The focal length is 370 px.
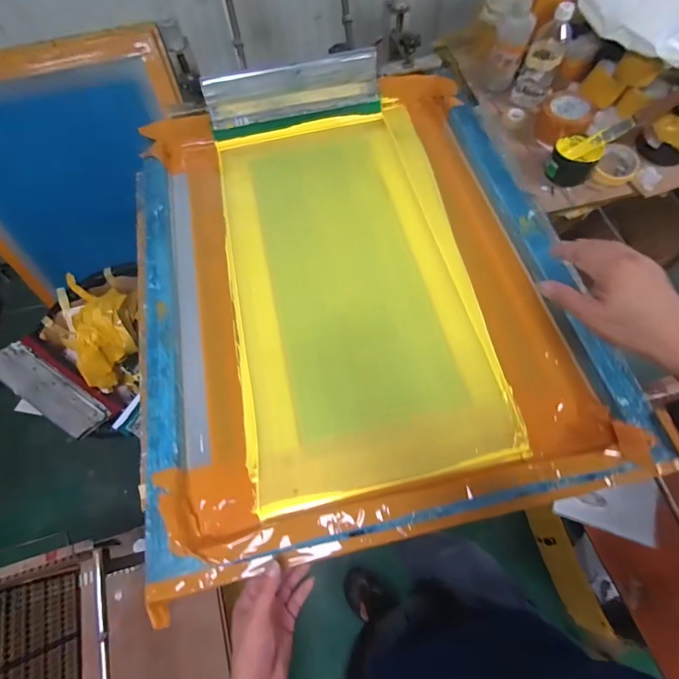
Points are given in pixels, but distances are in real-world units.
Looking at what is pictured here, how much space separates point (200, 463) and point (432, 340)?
1.306ft

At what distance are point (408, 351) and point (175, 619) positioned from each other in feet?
2.533

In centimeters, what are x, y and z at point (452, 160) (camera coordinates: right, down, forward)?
(23.2, -36.6, 77.4)

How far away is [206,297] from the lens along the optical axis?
2.178ft

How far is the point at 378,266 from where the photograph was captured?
26.26 inches

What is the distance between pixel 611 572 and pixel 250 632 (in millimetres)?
830

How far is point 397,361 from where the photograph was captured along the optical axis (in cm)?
58.3

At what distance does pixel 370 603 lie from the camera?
119.8cm

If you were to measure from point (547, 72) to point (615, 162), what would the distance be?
258 millimetres

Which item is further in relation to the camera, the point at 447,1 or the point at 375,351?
the point at 447,1

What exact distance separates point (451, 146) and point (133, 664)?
1234 mm

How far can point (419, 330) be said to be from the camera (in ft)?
1.969

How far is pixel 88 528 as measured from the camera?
1.446 metres

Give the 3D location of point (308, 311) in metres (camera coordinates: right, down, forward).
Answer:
(-0.053, -0.046, 0.635)

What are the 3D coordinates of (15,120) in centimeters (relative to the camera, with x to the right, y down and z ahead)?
(-105.6, -71.3, 121.9)

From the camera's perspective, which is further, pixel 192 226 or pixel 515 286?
pixel 192 226

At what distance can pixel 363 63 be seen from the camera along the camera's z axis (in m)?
0.769

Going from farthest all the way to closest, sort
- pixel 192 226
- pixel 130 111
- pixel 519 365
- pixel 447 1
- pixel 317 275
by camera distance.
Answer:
pixel 130 111, pixel 447 1, pixel 192 226, pixel 317 275, pixel 519 365

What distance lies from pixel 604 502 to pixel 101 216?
1.901 metres

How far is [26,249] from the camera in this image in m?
1.419

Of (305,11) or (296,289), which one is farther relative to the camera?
(305,11)

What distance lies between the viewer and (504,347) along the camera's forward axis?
620mm

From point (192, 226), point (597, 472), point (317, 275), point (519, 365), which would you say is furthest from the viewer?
point (192, 226)
